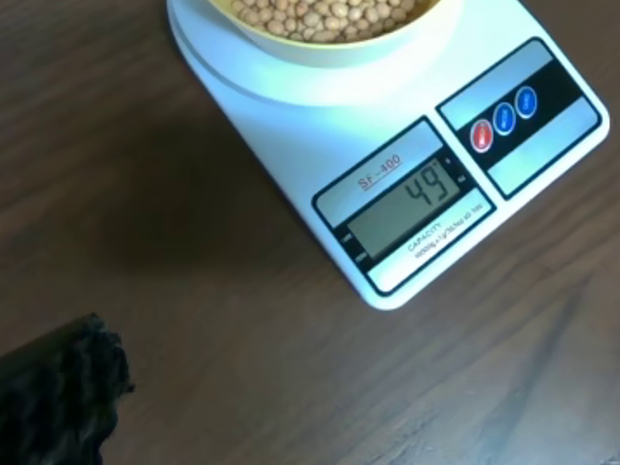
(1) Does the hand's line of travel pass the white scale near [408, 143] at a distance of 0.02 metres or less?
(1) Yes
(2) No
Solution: 2
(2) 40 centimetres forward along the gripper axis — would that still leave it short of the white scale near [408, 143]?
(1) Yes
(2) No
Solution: 2
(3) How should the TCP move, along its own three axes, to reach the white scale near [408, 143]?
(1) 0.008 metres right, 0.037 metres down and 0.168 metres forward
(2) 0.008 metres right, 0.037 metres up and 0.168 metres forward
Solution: 1
